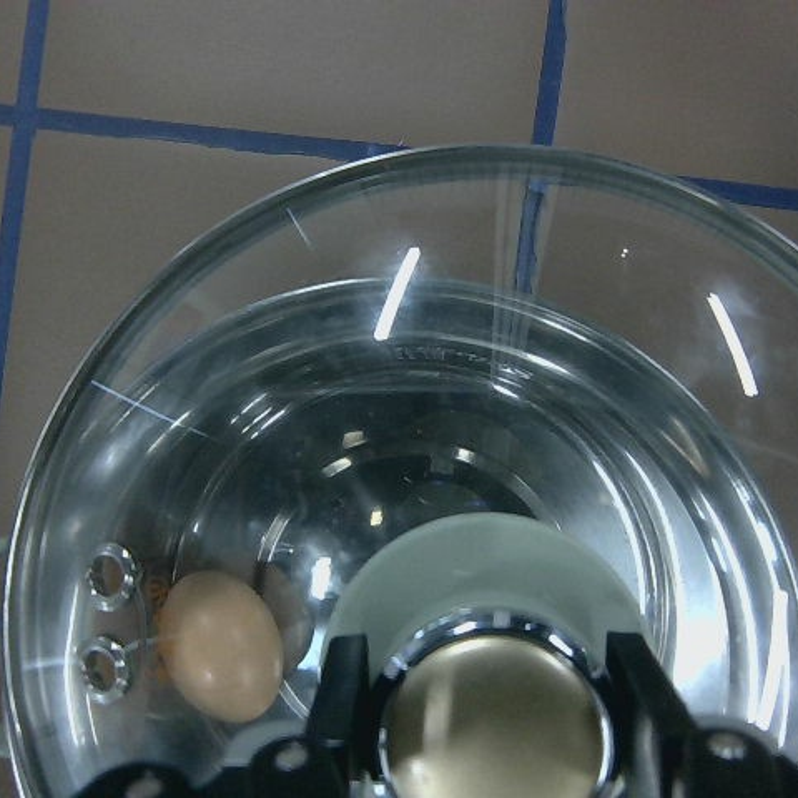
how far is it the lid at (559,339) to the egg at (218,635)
Roughly 133mm.
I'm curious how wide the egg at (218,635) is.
Roughly 33mm.
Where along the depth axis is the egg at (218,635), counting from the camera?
Roughly 230mm.
